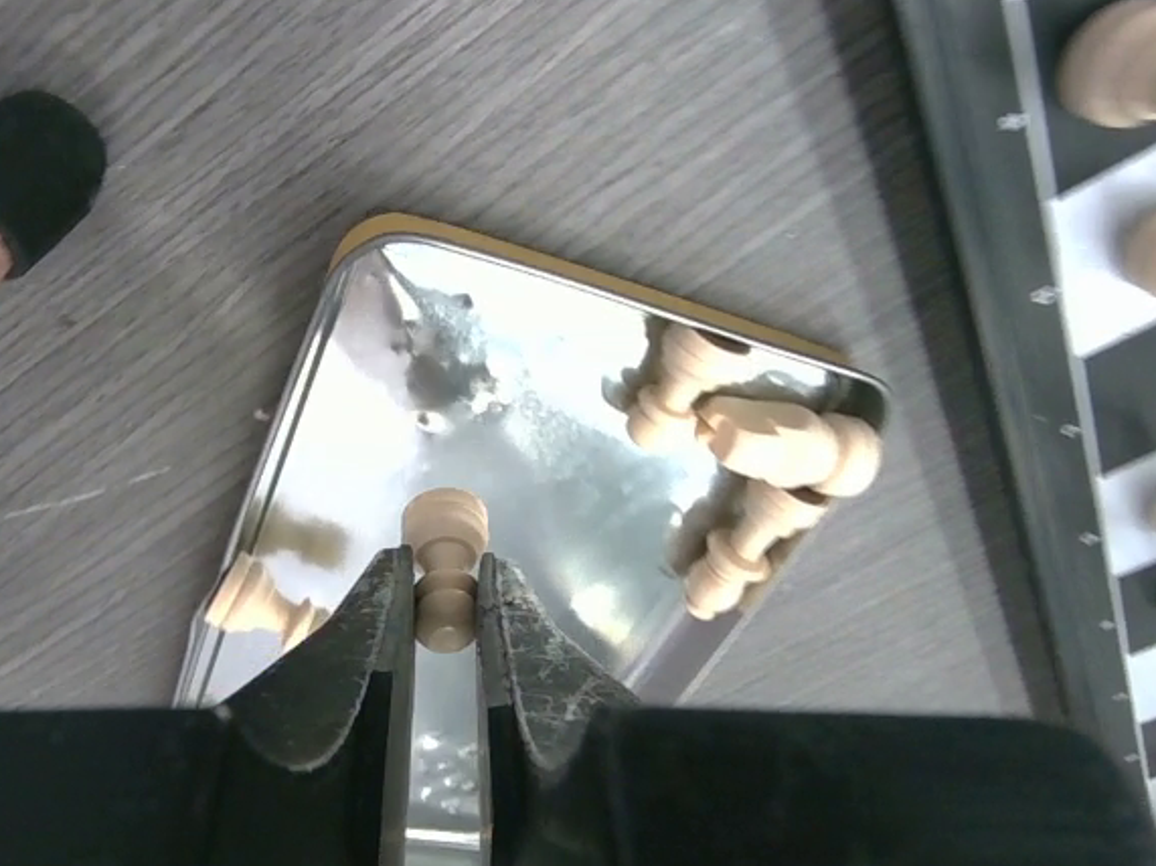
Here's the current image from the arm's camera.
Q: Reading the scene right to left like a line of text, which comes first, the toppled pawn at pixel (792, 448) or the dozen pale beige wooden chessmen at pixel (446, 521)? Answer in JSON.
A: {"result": "the toppled pawn"}
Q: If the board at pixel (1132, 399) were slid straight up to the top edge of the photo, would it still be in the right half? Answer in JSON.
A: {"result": "yes"}
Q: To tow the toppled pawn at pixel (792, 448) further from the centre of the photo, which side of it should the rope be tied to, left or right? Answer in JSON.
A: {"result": "right"}
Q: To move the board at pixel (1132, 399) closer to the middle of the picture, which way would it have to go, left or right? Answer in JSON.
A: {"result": "left"}
